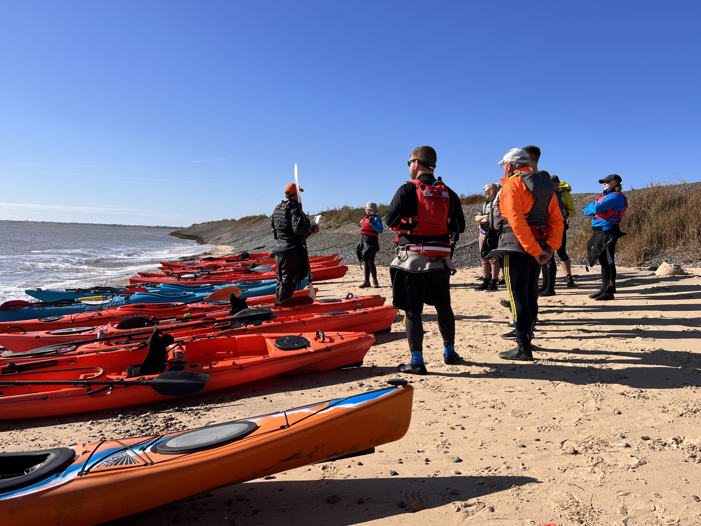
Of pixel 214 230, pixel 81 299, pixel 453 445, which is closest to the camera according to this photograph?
pixel 453 445

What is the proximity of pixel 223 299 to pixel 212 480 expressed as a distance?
6.22 meters

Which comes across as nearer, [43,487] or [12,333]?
[43,487]

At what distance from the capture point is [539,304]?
6.82 meters

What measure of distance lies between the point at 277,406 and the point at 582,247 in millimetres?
10055

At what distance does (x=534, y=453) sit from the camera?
254cm

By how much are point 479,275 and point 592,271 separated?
2468 millimetres

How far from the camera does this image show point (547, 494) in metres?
2.15

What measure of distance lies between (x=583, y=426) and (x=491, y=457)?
2.42 ft

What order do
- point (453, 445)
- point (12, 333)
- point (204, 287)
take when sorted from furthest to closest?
point (204, 287), point (12, 333), point (453, 445)

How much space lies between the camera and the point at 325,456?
7.60 ft

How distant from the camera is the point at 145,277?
1167 cm

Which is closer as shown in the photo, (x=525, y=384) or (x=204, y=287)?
(x=525, y=384)

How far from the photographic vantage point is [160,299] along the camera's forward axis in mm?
8558

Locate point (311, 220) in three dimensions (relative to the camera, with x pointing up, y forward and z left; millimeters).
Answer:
(559, 5902, 523)

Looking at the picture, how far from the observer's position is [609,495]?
2.12m

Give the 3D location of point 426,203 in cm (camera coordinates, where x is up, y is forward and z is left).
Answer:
(49, 371, -63)

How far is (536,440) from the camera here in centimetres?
270

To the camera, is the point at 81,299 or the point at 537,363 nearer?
the point at 537,363

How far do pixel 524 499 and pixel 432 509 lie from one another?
16.8 inches

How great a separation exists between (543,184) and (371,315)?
2699 mm

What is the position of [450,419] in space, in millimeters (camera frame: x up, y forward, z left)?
(-1067, 3087, -677)

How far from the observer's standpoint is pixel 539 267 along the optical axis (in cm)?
415
